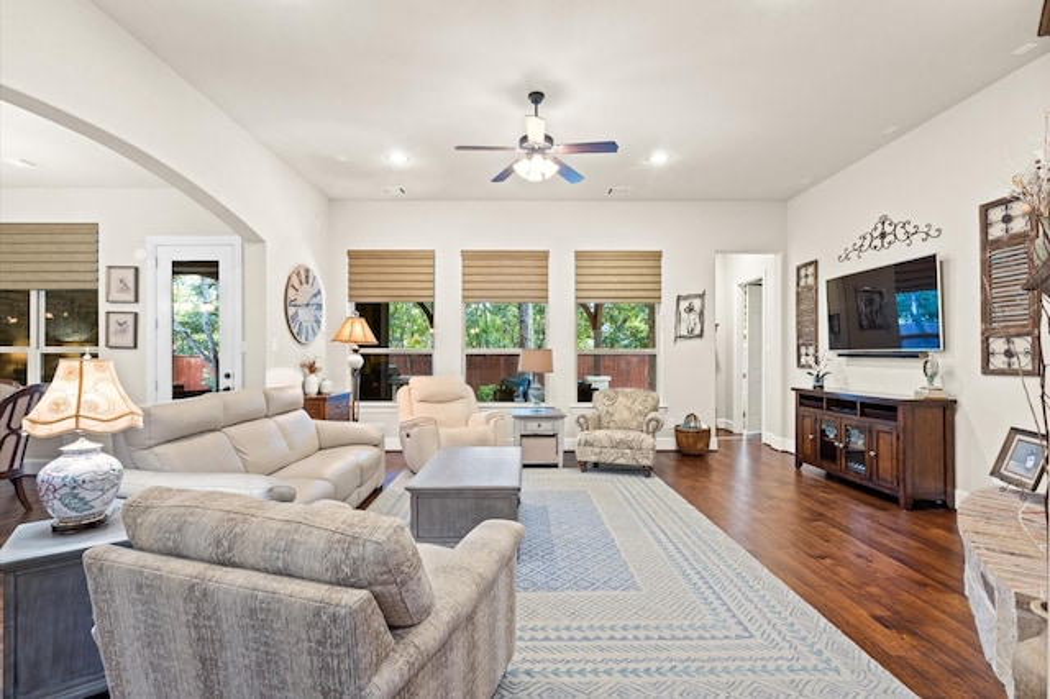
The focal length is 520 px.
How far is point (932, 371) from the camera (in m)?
4.062
